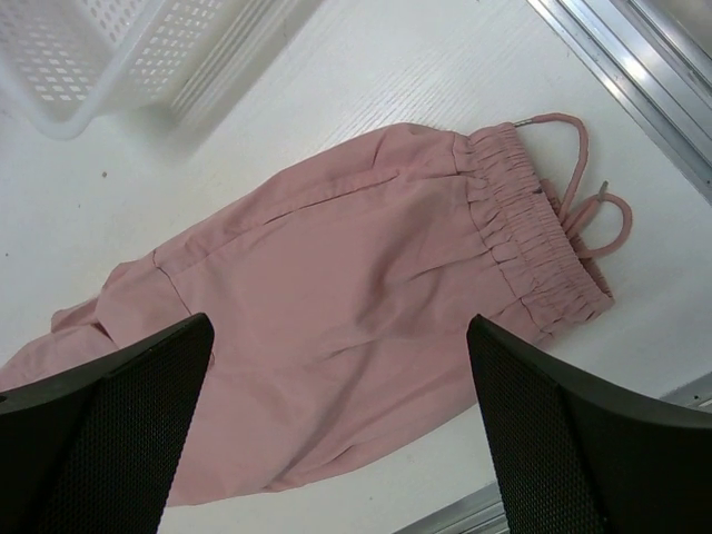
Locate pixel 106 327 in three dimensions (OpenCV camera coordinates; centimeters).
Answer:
(-25.5, 5.5, 44.0)

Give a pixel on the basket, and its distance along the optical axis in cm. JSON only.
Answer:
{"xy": [168, 67], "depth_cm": 37.6}

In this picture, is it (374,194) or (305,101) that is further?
(305,101)

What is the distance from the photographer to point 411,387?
38.5 centimetres

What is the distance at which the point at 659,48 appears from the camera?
0.939 ft

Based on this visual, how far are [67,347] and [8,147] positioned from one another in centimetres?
25.8

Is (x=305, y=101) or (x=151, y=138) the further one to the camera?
(x=151, y=138)

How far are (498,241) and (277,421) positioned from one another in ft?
0.90

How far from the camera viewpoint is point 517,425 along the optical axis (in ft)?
0.34

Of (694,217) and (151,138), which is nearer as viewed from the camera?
(694,217)

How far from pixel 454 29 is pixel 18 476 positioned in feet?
1.17

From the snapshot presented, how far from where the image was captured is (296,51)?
0.37 m

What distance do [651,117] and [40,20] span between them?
0.51 metres

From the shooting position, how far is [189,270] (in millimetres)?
411

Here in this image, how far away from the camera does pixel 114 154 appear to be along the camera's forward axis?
45.7 cm

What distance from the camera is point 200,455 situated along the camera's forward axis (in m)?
0.47

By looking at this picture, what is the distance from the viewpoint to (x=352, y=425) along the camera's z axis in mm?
412

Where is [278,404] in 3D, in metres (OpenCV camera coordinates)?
(-0.076, 0.128, 0.428)
